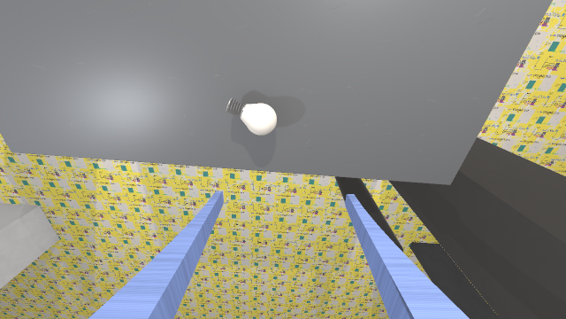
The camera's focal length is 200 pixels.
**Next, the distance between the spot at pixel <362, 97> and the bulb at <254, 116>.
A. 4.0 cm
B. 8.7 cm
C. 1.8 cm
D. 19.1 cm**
D. 19.1 cm

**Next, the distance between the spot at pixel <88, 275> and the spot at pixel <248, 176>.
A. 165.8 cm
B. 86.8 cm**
A. 165.8 cm

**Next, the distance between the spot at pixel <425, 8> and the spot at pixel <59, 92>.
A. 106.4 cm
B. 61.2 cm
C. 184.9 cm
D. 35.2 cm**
B. 61.2 cm

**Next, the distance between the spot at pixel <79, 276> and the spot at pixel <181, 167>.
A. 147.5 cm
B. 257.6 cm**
A. 147.5 cm

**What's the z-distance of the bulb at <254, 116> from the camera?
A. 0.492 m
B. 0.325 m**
B. 0.325 m

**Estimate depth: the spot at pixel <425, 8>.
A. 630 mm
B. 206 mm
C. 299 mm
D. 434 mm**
C. 299 mm

